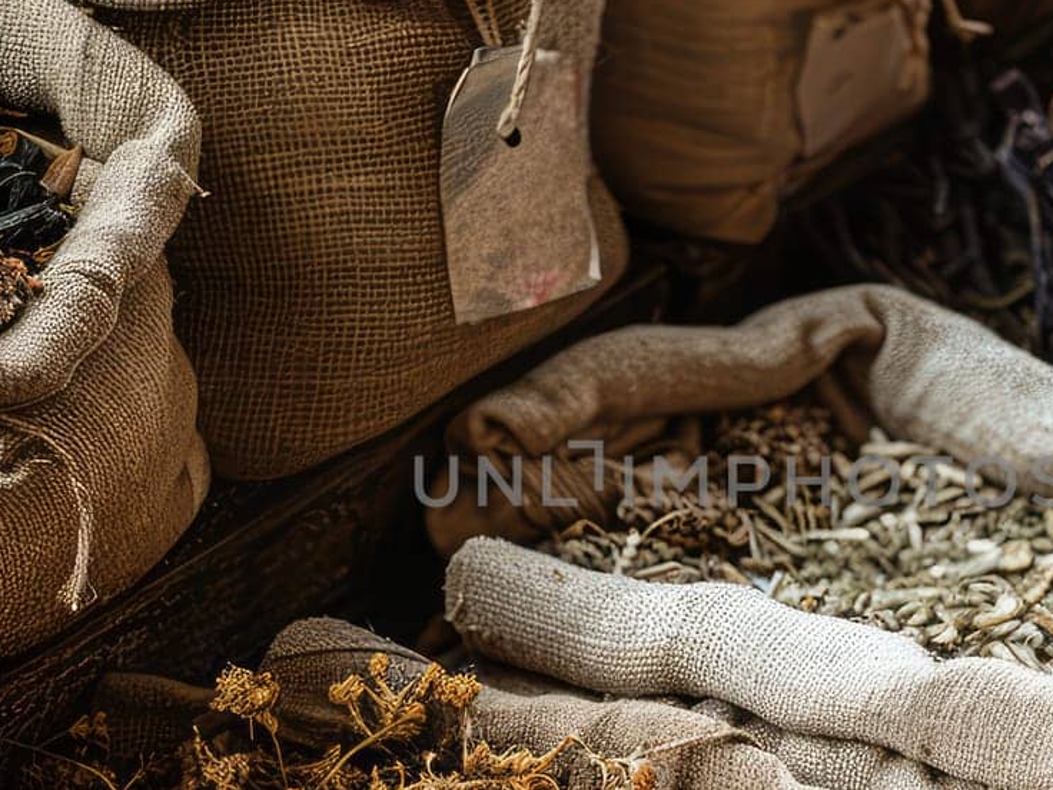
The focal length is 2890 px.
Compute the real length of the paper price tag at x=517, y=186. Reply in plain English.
Roughly 107 millimeters.
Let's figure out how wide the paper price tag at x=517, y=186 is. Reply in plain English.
Maybe 59 millimeters.
